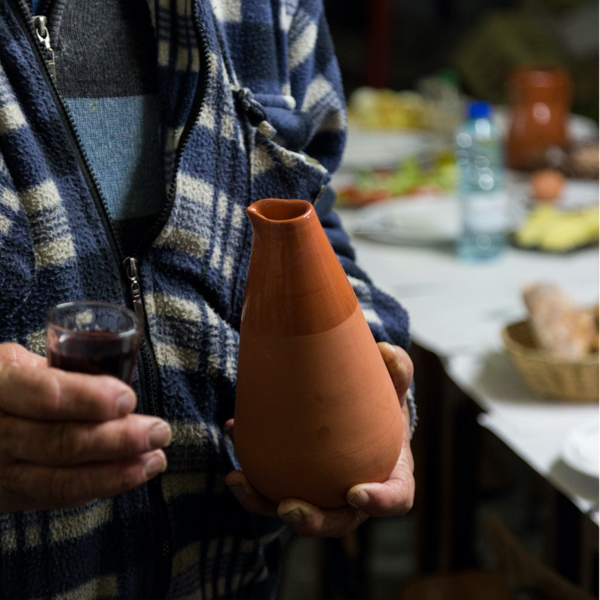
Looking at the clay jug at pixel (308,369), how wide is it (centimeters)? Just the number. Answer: 10.0
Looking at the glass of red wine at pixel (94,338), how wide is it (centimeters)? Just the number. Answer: 5.9
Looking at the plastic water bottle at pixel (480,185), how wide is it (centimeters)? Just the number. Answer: 6.3
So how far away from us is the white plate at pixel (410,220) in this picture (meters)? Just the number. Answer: 1.793
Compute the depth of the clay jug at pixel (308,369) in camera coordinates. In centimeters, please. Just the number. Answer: 85.1
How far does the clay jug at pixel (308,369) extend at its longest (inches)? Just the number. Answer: 8.5
